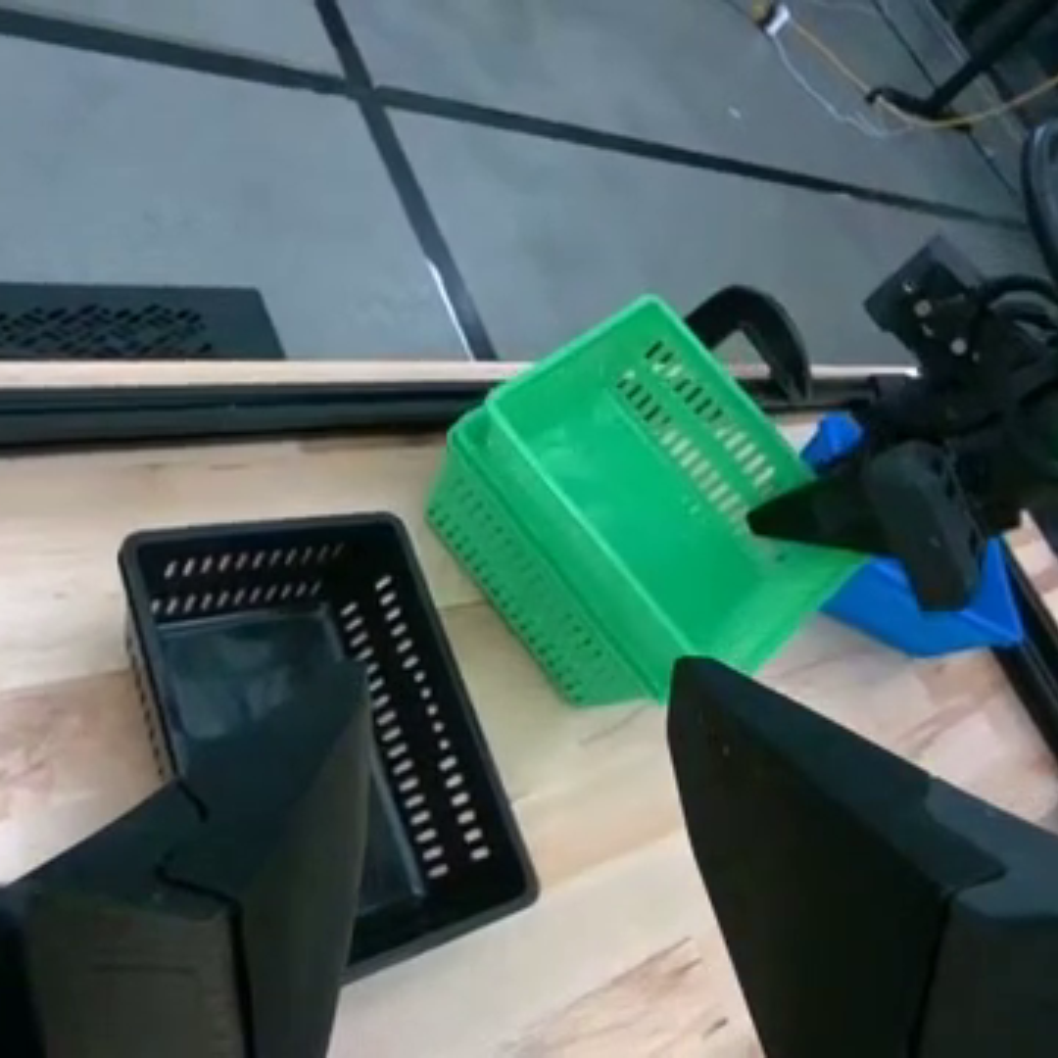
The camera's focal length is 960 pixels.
Is the bright green basket at pixel <615, 465> too wide for the fingers, given they open to 99 millimetres?
A) Yes B) No
Answer:
A)
Which side of the black basket at pixel <268, 601> is the bright green basket at pixel <615, 465> on in the image, left or right?
A) left B) right
Answer:
B)
Without touching the camera, which way should the blue basket at pixel <877, 606> be moved sideways so that it's centred horizontally in the frame?
A) left B) right
Answer:
A)
From where the camera sits, is the blue basket at pixel <877, 606> closer or farther than the black basket at pixel <268, 601>?
A) farther B) closer
Answer:
A)
